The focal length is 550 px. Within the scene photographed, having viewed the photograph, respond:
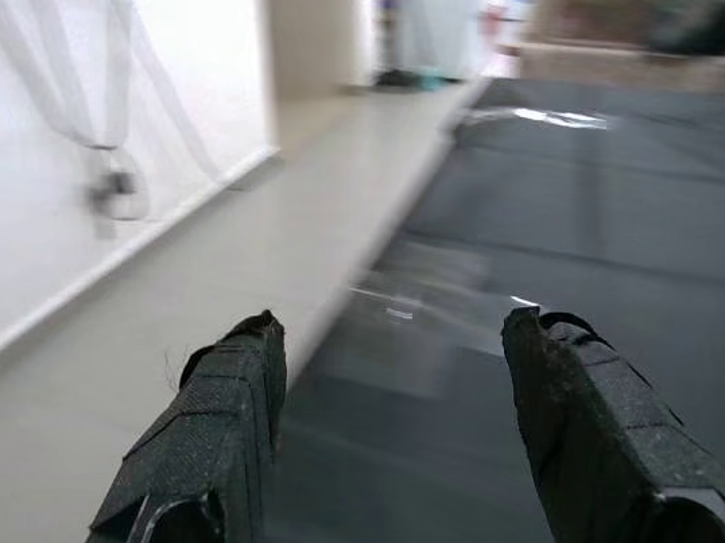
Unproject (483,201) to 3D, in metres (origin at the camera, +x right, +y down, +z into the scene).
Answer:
(0.088, -0.051, 0.400)

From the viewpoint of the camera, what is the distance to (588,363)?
77mm

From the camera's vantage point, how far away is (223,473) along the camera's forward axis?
61 millimetres

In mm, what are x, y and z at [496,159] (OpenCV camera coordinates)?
(116, -97, 477)

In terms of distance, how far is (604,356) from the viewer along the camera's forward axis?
0.258 ft

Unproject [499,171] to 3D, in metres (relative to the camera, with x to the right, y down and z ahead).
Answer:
(0.112, -0.082, 0.451)

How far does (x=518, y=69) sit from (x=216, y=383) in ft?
3.679

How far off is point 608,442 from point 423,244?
27.8 cm

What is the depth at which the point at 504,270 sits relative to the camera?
31.5 centimetres

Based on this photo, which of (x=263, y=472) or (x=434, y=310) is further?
(x=434, y=310)

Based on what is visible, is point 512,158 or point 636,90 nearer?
point 512,158

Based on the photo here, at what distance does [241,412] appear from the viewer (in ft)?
0.228

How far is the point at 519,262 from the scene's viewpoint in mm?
325

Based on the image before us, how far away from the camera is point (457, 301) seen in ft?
0.934

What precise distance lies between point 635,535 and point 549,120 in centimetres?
59.2

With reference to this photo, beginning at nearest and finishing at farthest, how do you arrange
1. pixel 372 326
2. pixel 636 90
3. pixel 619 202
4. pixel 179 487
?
1. pixel 179 487
2. pixel 372 326
3. pixel 619 202
4. pixel 636 90

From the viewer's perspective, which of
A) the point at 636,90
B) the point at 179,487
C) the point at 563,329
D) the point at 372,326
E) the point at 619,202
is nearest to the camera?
the point at 179,487

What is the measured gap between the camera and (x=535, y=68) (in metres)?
1.059

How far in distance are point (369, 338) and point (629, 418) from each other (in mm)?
193

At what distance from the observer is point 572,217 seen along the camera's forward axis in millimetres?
379

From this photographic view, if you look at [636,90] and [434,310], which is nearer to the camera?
[434,310]

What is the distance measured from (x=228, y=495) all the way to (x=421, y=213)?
1.084 ft

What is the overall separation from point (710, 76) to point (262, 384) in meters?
1.170
